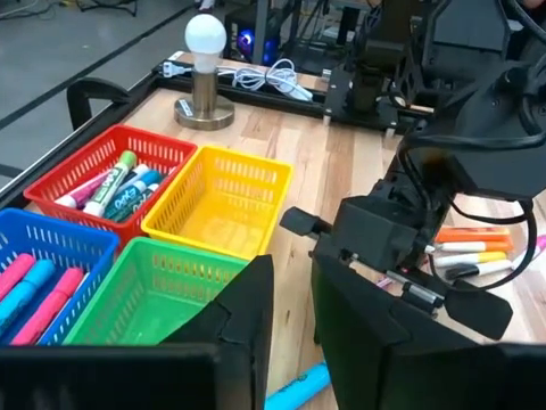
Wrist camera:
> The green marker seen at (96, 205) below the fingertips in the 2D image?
No
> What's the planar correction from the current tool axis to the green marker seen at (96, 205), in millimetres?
Left: 179 millimetres, then down: 69 millimetres
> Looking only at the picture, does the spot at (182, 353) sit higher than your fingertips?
No
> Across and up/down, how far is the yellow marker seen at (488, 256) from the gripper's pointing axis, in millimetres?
Right: 244 millimetres, then down: 136 millimetres
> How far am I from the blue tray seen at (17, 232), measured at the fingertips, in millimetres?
Approx. 319 millimetres
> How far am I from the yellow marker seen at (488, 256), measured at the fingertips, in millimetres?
Approx. 389 millimetres
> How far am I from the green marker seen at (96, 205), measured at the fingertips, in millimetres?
Approx. 318 millimetres
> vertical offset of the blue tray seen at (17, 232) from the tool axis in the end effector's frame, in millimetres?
Down: 78 millimetres
